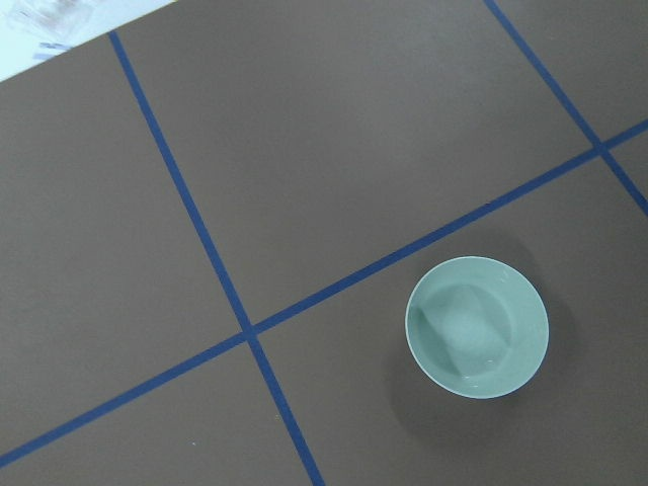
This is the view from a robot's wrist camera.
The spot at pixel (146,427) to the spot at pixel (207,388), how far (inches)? I get 2.8 inches.
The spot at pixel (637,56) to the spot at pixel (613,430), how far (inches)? I get 15.5 inches.
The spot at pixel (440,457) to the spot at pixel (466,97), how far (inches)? I get 14.5 inches.
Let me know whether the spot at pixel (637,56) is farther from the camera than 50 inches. No
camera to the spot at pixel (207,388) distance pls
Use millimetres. Roughly 456 millimetres.
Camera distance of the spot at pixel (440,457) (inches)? Around 16.7 inches.
